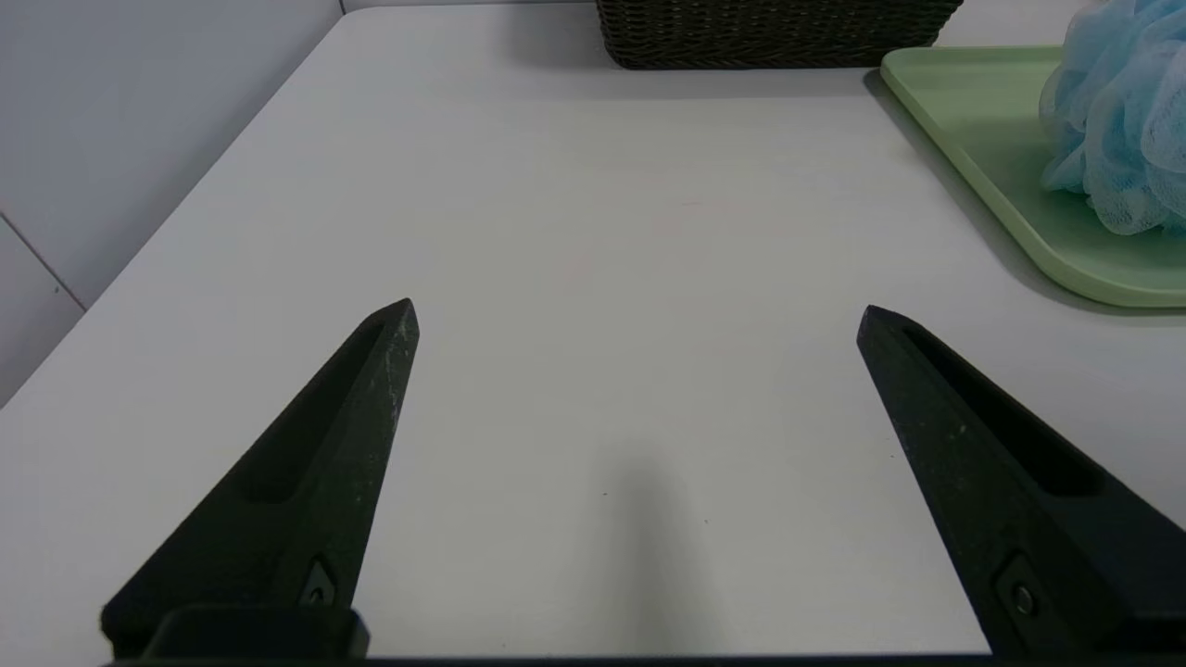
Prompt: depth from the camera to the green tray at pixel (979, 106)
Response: Around 38.3 cm.

